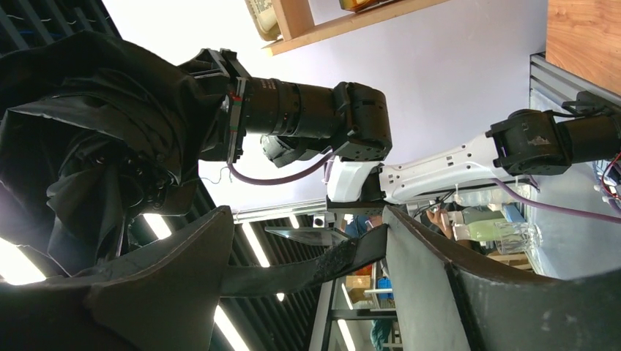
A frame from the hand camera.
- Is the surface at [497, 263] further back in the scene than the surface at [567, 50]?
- no
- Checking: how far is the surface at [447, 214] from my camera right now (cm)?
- approximately 113.4 centimeters
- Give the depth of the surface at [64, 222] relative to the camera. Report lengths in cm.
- approximately 15.7 centimeters
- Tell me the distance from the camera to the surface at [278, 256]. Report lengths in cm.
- approximately 414.8 centimeters
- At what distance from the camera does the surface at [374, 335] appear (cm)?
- approximately 461.6 centimeters
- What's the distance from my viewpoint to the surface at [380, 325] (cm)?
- approximately 464.6 centimeters
